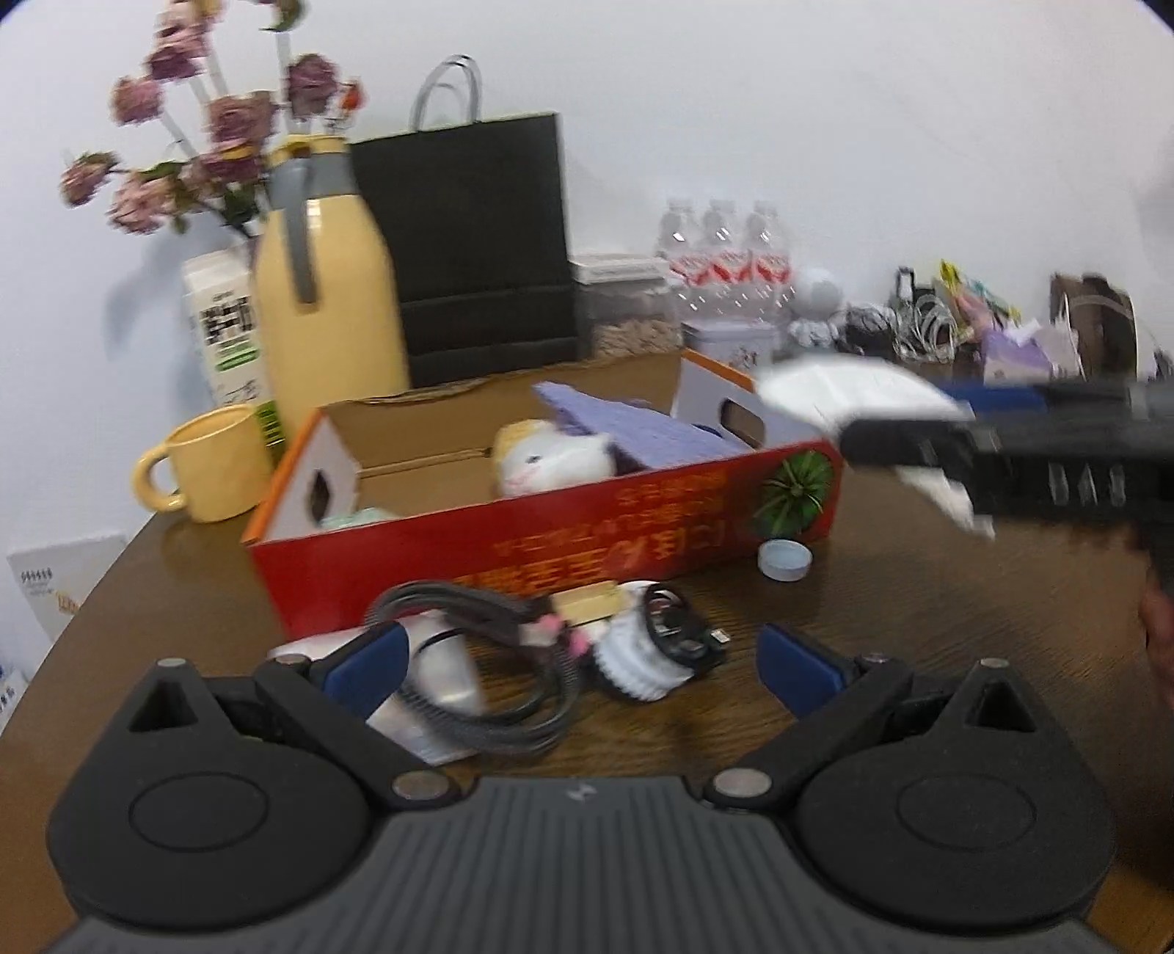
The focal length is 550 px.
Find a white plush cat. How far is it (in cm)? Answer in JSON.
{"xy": [548, 459], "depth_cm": 29.6}
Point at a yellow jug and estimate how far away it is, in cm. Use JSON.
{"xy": [328, 306], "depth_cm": 41.5}
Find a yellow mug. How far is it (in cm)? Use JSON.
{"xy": [218, 455], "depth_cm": 37.9}
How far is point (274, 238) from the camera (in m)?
0.392
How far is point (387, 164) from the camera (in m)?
0.498
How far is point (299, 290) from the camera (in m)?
0.386
